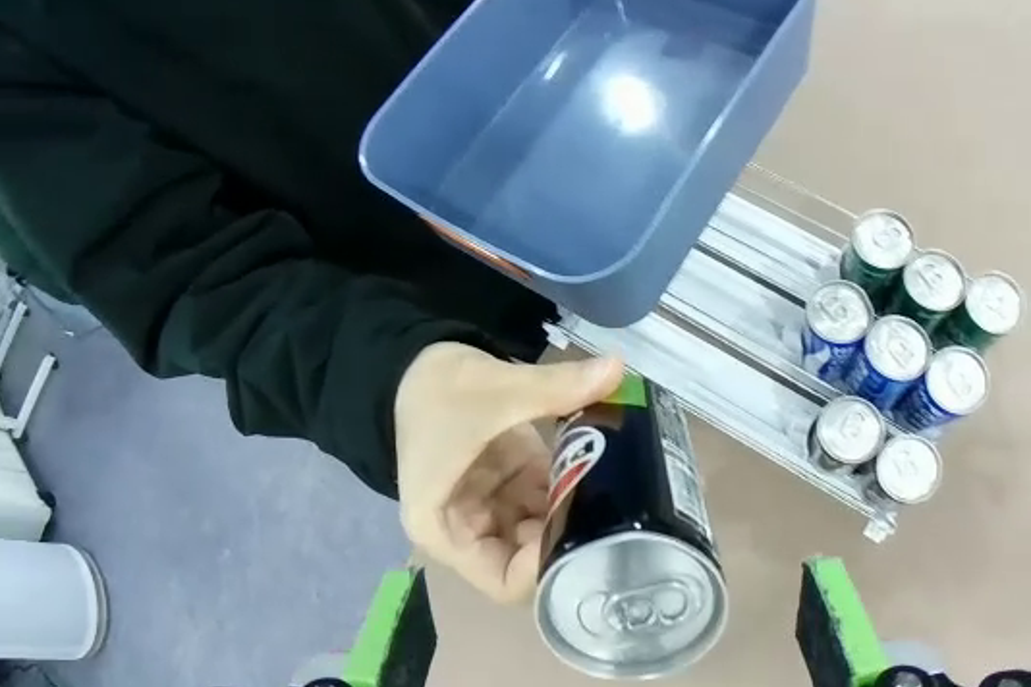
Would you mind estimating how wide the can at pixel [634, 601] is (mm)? 47 mm.
